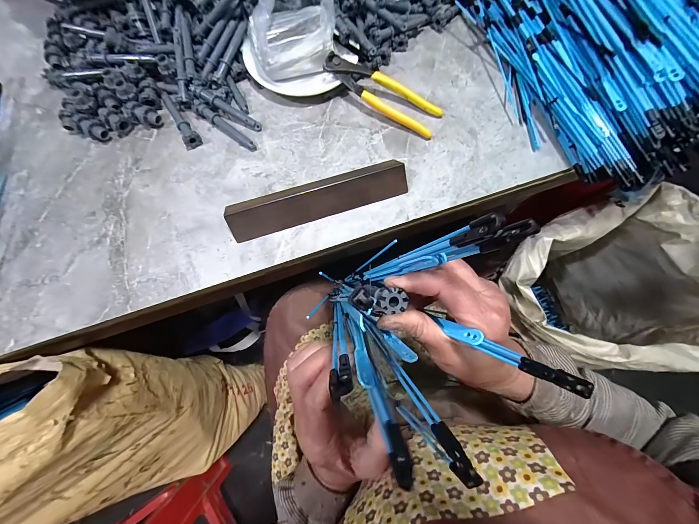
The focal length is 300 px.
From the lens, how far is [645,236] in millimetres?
661

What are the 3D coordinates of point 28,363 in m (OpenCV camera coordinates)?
(-0.347, 0.110, 0.324)

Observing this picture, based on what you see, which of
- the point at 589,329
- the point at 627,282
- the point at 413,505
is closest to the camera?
the point at 413,505

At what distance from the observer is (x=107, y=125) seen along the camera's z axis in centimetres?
38.3

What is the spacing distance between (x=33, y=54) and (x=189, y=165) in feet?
1.027

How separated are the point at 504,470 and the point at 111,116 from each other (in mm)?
551

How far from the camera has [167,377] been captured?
20.16 inches

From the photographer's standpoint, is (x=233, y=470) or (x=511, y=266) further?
(x=233, y=470)

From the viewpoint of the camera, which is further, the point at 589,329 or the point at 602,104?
the point at 589,329

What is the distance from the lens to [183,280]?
0.340 metres

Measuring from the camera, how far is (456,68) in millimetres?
437

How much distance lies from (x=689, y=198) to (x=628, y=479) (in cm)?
64.6

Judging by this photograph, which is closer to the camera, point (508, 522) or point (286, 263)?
point (508, 522)

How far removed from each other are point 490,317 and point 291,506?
24.7 cm

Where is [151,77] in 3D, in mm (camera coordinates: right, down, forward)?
(-266, -248, 402)

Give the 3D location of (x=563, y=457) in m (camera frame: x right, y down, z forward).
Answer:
(0.143, 0.131, 0.201)

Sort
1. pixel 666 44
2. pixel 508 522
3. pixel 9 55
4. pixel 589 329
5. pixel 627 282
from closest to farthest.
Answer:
pixel 508 522 → pixel 666 44 → pixel 9 55 → pixel 627 282 → pixel 589 329

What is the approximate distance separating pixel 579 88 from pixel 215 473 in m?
1.232

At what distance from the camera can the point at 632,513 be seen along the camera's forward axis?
0.526 feet

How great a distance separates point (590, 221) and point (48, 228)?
0.840 meters

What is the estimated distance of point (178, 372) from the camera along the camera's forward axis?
547 millimetres

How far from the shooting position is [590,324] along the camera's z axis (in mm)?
954

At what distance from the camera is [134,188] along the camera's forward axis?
0.372 m
